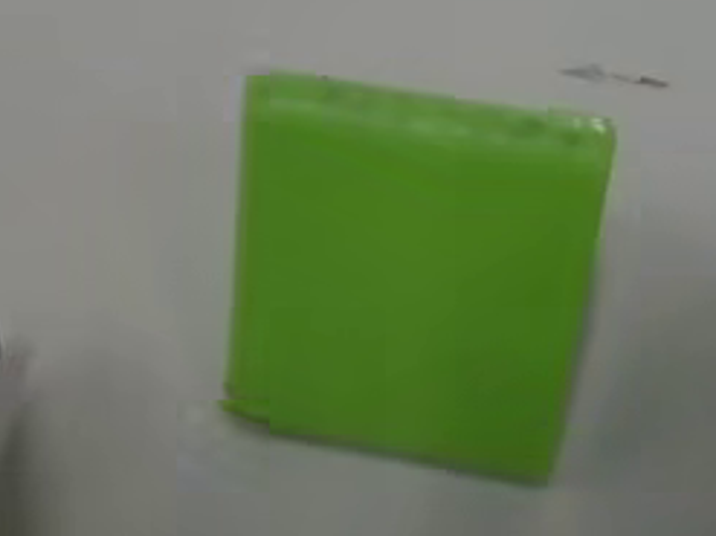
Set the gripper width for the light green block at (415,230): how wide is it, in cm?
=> 2.9 centimetres
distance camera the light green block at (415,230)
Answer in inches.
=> 3.7 inches
